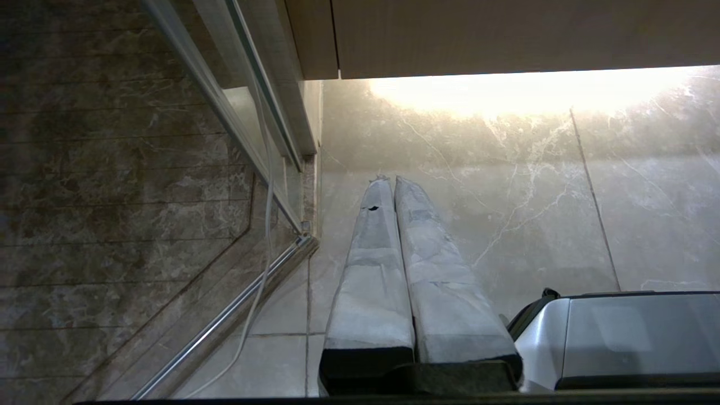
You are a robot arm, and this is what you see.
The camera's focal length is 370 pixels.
closest to cam between the spot at pixel (371, 22) and the spot at pixel (41, 211)?
Options: the spot at pixel (371, 22) | the spot at pixel (41, 211)
the spot at pixel (371, 22)
Find the depth of the spot at pixel (205, 312).
Options: 0.38 m | 0.59 m
0.59 m
Guess how far the spot at pixel (50, 298) is from the lens.
Options: 2.17 m | 1.14 m | 4.11 m | 0.60 m
0.60 m
What's the distance from my viewpoint to the spot at pixel (445, 118)?
Options: 0.75 m | 0.27 m | 1.26 m | 0.45 m
0.75 m
How much distance lies between the spot at pixel (50, 298) and the spot at pixel (445, 118), point to point?
Options: 0.50 m | 0.19 m | 0.80 m | 0.31 m
0.80 m
please estimate depth for the spot at pixel (545, 150)
Options: 0.72 m | 2.21 m | 1.26 m
0.72 m
what's the real distance the spot at pixel (371, 22) to the spot at pixel (205, 312)
Options: 0.51 m | 1.09 m
0.51 m
Where along the depth axis is the spot at pixel (372, 133), counting from the camera?
Options: 0.38 m | 0.75 m
0.75 m
